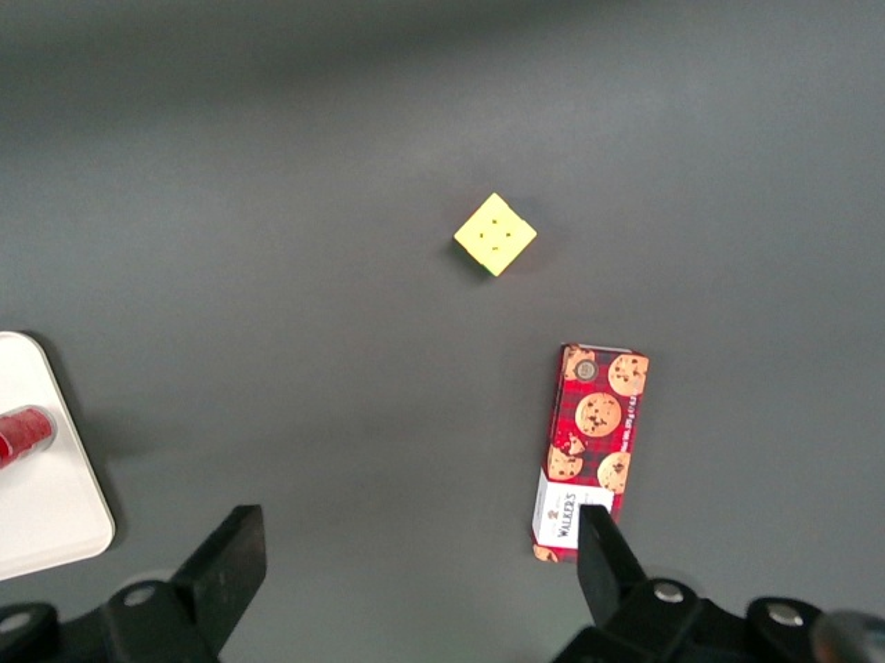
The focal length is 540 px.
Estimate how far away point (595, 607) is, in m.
0.118
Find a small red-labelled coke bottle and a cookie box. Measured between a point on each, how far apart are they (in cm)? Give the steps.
Small red-labelled coke bottle: at (25, 427), depth ≈ 54.5 cm
Cookie box: at (600, 380), depth ≈ 54.3 cm
Gap across the image ≈ 59.4 cm
Depth gap = 54.5 - 54.3 = 0.2 cm
Straight-line distance = √(gap across the image² + depth gap²) = √(59.4² + 0.2²) = 59.4 cm
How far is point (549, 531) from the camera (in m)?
0.572
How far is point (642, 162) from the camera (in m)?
0.546
